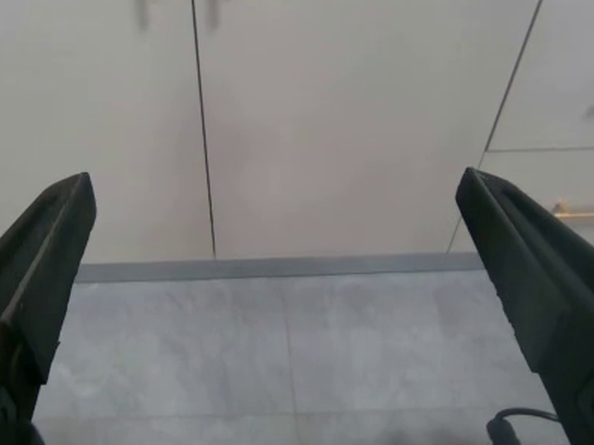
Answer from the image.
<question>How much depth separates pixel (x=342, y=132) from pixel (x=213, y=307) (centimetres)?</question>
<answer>Approximately 23.8 centimeters</answer>
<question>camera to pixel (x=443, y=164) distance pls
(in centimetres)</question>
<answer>Approximately 74.5 centimeters</answer>
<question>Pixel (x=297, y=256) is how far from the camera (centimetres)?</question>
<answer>Approximately 86.8 centimeters</answer>
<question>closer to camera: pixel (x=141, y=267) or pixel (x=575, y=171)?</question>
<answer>Pixel (x=575, y=171)</answer>
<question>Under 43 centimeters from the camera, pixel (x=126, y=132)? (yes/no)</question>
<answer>No</answer>
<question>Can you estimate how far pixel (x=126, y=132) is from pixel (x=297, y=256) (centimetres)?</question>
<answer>Approximately 37.7 centimeters</answer>
